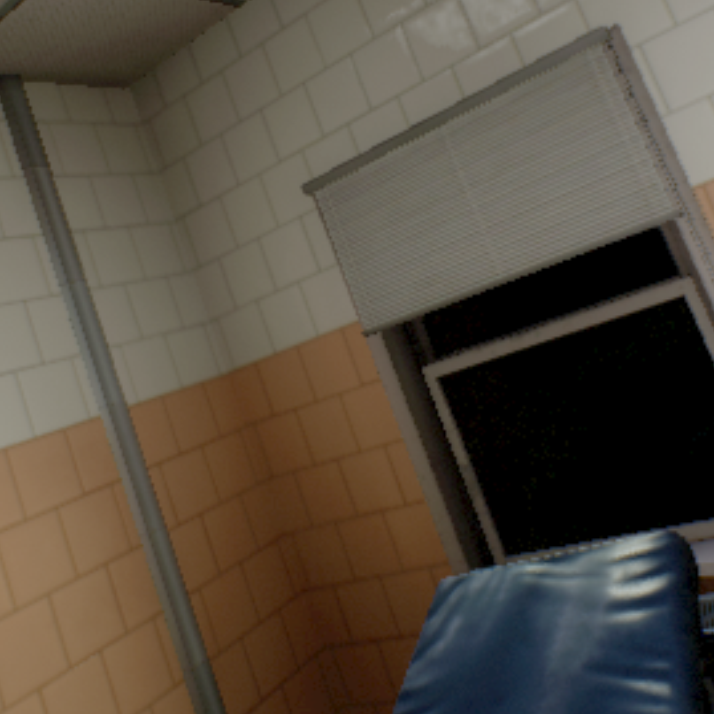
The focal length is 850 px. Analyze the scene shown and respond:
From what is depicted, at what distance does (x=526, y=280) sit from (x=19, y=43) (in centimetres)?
215

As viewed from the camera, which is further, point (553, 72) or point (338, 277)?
point (338, 277)

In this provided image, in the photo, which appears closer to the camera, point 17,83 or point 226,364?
point 17,83

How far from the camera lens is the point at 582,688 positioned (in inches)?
81.1

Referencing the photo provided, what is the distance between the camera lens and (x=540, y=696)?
2.10m

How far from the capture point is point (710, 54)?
8.51ft

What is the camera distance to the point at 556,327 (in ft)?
10.4

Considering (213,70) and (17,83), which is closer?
(17,83)

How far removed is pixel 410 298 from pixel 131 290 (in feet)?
3.98

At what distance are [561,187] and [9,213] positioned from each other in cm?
207

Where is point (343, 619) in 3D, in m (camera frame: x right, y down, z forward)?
(-0.07, 1.08, 3.85)

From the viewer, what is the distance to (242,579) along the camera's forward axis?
12.1 ft

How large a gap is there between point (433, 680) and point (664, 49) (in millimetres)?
1999

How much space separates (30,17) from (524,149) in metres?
1.85

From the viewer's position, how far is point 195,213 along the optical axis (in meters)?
3.84

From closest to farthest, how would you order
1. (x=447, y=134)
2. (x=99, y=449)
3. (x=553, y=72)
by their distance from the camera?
1. (x=553, y=72)
2. (x=447, y=134)
3. (x=99, y=449)

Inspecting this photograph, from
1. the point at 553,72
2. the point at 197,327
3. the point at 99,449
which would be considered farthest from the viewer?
the point at 197,327

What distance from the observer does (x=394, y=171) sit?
3173mm

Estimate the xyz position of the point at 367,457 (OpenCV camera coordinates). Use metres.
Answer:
(0.03, 0.38, 3.61)

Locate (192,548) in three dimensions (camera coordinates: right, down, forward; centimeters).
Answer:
(-66, 72, 350)

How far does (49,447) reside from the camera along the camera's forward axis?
10.2 feet

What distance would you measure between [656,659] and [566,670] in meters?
0.21

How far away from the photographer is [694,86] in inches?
104
